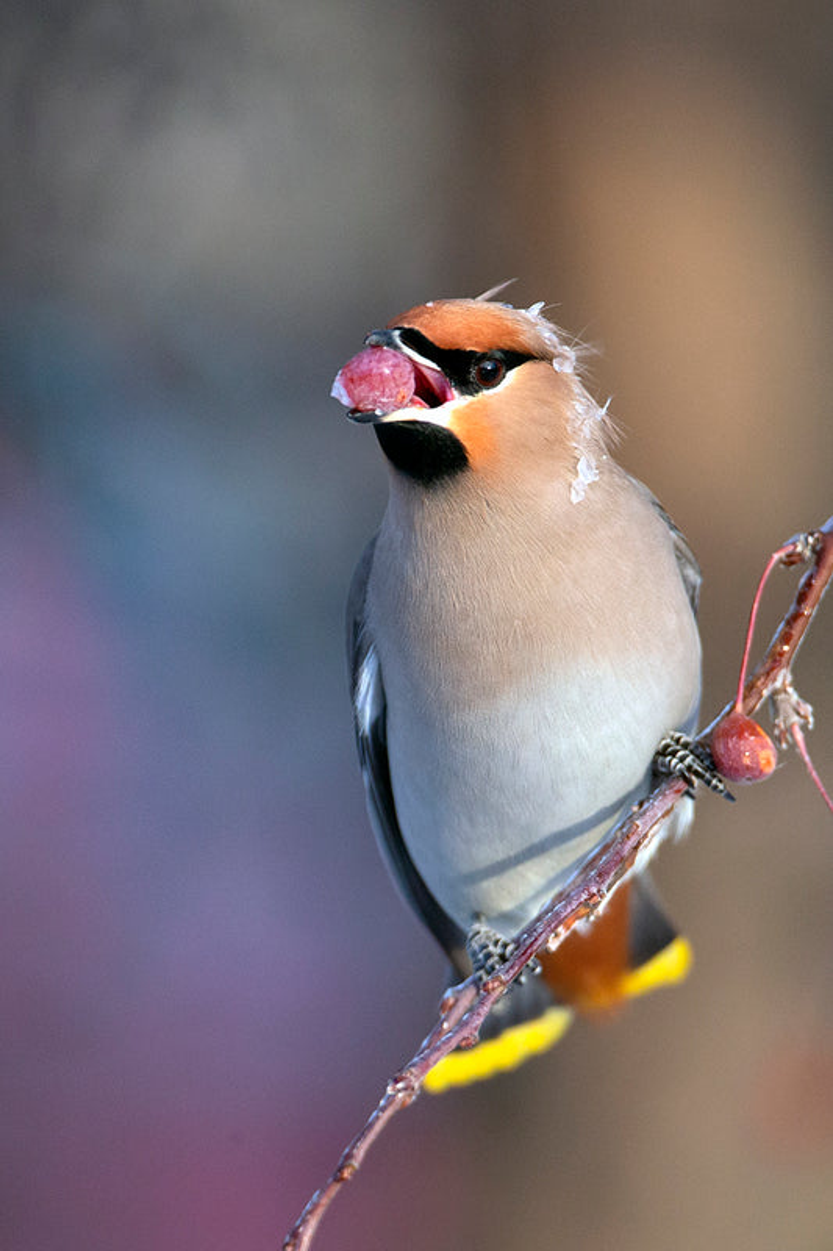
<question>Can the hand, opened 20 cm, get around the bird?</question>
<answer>Yes.</answer>
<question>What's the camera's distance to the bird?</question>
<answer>Approx. 39.8 cm.</answer>
